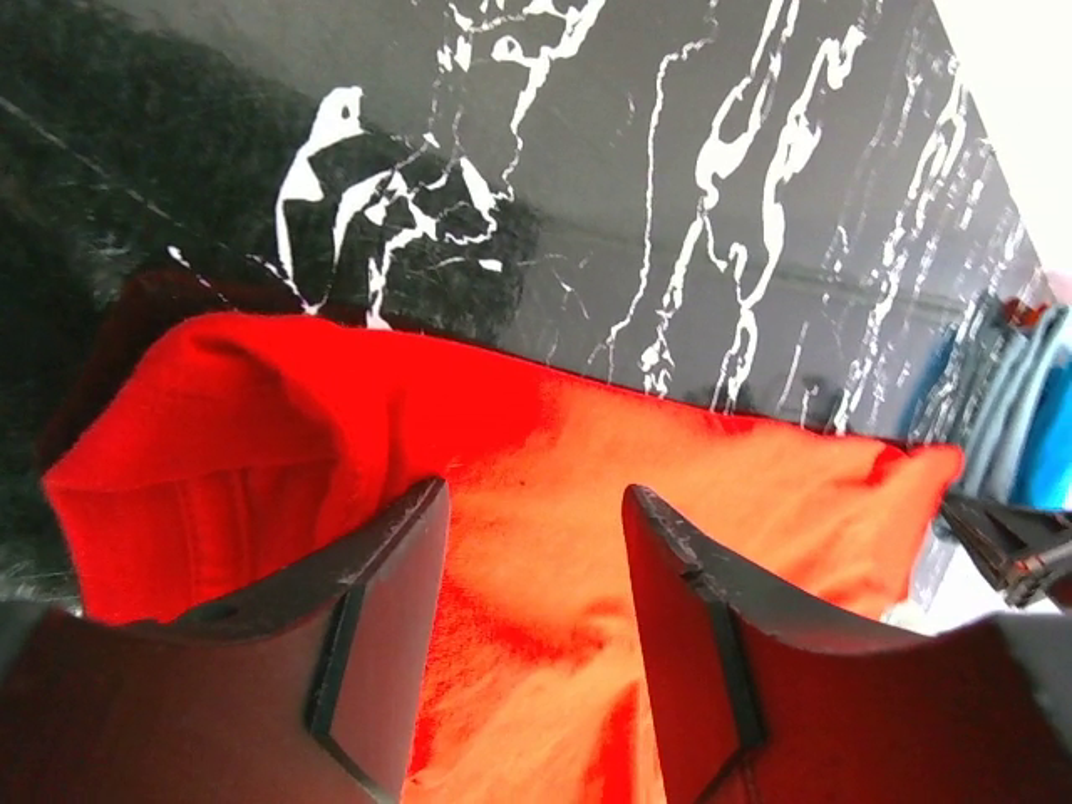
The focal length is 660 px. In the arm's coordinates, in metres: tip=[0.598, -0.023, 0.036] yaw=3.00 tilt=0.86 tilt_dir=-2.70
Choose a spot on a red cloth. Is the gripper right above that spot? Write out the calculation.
Red cloth: at (754, 503)
Going straight down, the gripper lands at: (495, 472)
Gap right in the picture ≈ 0.137 m
Gap up in the picture ≈ -0.067 m
Picture right, in the arm's axes = (cos(yaw), sin(yaw)) = (cos(3.00), sin(3.00)) = (-0.990, 0.141)
Picture up, in the arm's axes = (-sin(yaw), cos(yaw)) = (-0.141, -0.990)
Move = gap right * picture right + gap up * picture up = 0.137 * (-0.990, 0.141) + (-0.067) * (-0.141, -0.990) = (-0.126, 0.086) m
Target = tip + move = (0.598, -0.023) + (-0.126, 0.086) = (0.472, 0.063) m
Length of the move = sqrt((-0.126)^2 + 0.086^2) = 0.153 m
Lined up (within 0.02 m)? 0.153 >= 0.02, so no
